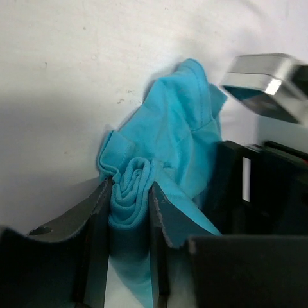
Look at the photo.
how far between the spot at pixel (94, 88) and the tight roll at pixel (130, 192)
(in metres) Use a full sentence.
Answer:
Between the spot at pixel (94, 88) and the tight roll at pixel (130, 192), the distance is 0.063 metres.
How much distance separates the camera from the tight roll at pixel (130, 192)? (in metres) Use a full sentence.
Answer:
The tight roll at pixel (130, 192) appears at a camera distance of 0.135 metres.
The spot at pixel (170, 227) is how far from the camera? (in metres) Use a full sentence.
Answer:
The distance between the lens and the spot at pixel (170, 227) is 0.080 metres.
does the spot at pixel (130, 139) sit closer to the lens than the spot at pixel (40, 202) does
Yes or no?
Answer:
no
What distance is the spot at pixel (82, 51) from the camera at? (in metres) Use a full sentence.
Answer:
In camera coordinates, the spot at pixel (82, 51) has a depth of 0.136 metres.
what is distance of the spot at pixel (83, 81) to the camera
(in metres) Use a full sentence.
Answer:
Along the camera's viewing axis, the spot at pixel (83, 81) is 0.138 metres out.
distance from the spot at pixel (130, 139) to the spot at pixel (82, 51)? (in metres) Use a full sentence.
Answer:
Taking depth into account, the spot at pixel (130, 139) and the spot at pixel (82, 51) are 0.057 metres apart.
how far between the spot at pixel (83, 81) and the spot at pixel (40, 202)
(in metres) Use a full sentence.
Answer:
The real-world distance between the spot at pixel (83, 81) and the spot at pixel (40, 202) is approximately 0.069 metres.
